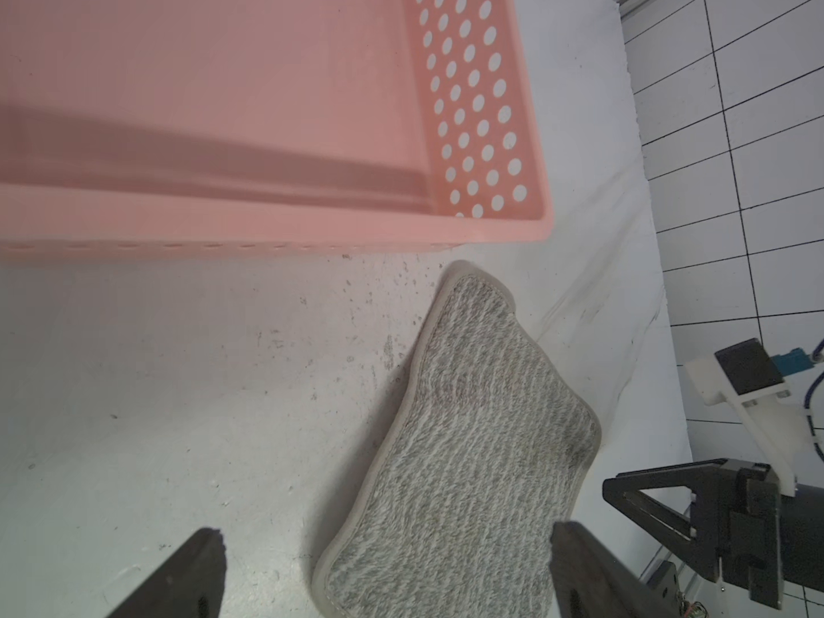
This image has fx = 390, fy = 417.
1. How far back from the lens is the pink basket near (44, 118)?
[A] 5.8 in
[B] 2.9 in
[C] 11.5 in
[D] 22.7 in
[A]
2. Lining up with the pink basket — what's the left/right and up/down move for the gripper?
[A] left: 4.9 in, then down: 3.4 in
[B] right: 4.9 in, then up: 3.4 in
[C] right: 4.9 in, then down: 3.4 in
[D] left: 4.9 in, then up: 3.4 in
[D]
